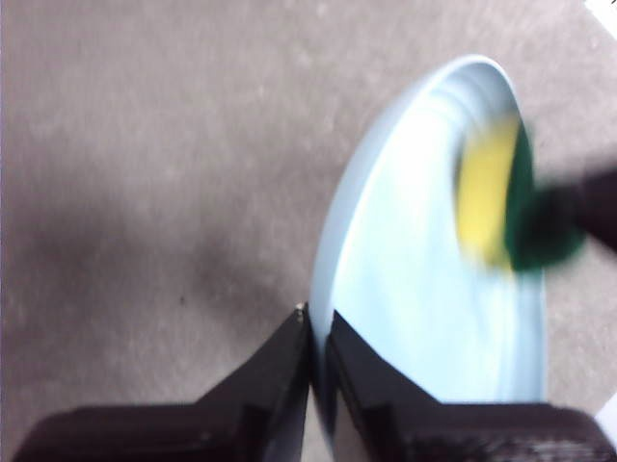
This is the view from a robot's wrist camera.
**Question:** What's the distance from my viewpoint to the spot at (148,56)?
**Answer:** 15.6 inches.

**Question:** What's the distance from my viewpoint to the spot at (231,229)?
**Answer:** 13.6 inches.

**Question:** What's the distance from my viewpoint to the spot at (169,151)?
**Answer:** 14.2 inches.

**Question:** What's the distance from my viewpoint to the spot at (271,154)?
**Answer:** 15.7 inches.

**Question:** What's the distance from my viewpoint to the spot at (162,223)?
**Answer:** 12.9 inches.

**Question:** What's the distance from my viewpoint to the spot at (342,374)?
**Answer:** 3.5 inches.

